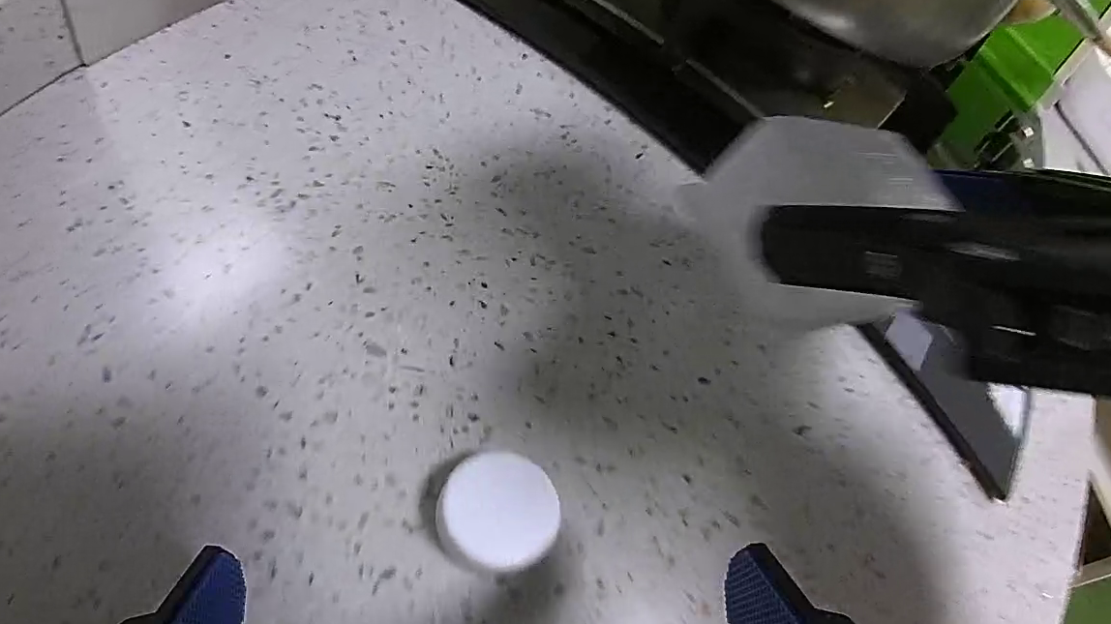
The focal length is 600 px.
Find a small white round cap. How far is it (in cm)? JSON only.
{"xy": [499, 525], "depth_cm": 15.0}
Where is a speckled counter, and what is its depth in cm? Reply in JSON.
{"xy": [248, 279], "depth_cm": 18.0}
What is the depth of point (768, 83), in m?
0.263
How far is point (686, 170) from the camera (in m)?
0.236
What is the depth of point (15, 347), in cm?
15.5
